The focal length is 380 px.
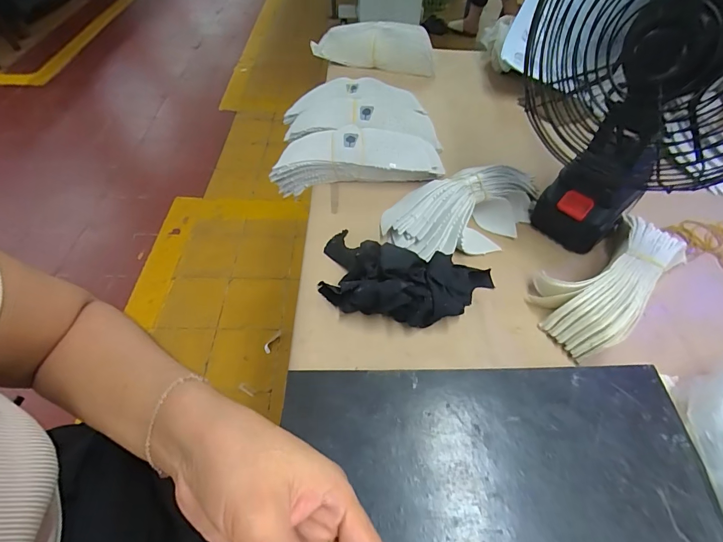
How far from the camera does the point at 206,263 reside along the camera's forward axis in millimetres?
1345

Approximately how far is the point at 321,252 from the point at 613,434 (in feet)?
0.993

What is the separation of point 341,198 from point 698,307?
0.394 metres

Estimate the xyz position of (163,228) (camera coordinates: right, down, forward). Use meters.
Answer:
(-0.727, -0.158, 1.413)

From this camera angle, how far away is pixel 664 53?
0.298 meters

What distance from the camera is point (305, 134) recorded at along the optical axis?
1.649 feet

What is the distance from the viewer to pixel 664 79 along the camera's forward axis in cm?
28.0

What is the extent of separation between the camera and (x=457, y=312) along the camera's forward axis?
360 millimetres

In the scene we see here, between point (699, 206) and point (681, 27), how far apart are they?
1.022ft

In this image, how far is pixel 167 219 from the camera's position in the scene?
4.673 feet

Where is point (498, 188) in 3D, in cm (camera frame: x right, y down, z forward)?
(15.5, -9.3, 43.4)

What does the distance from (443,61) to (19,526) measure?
2.636ft

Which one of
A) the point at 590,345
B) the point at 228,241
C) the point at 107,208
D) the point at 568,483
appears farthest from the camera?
the point at 107,208

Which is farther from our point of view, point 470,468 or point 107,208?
point 107,208

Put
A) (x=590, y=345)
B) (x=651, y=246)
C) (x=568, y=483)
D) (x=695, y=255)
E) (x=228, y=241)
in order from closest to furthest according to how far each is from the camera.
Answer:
(x=568, y=483) → (x=590, y=345) → (x=651, y=246) → (x=695, y=255) → (x=228, y=241)

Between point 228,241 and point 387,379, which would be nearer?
point 387,379

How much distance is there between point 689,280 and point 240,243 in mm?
1263

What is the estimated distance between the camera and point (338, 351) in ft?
1.161

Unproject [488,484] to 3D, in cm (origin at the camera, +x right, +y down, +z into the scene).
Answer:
(8.8, 14.8, 26.6)

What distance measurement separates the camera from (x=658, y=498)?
26.2cm

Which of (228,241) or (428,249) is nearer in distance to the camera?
(428,249)

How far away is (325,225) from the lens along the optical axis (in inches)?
17.26

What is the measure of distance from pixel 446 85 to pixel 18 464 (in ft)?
2.362
